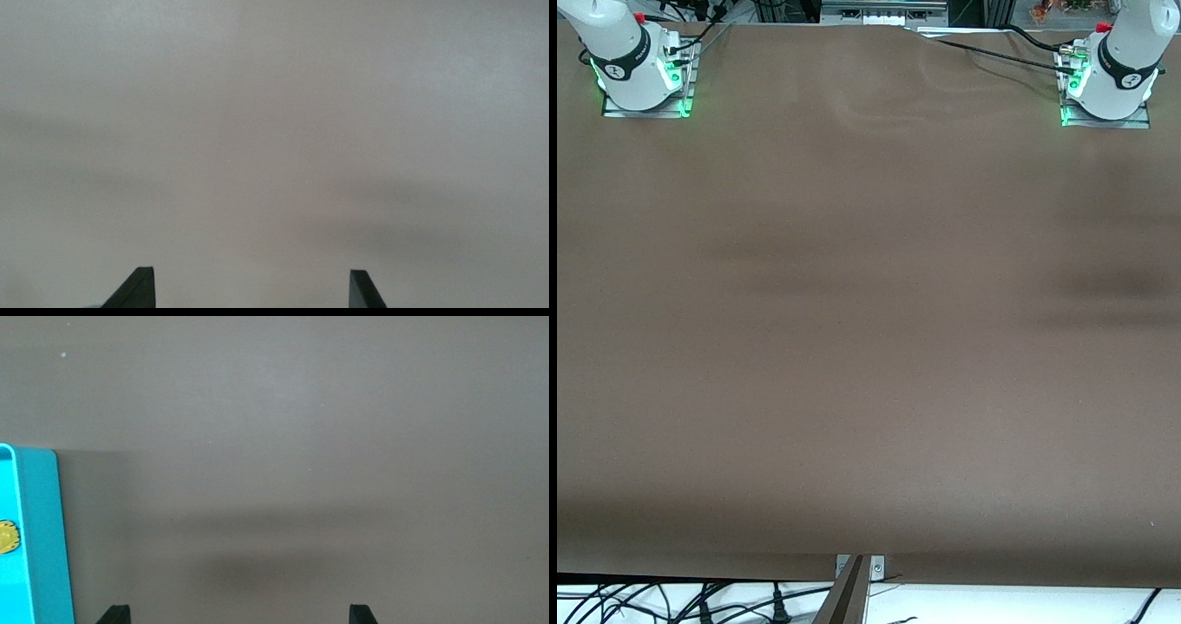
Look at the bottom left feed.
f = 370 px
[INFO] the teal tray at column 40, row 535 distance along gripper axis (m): 0.296
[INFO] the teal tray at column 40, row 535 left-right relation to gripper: left
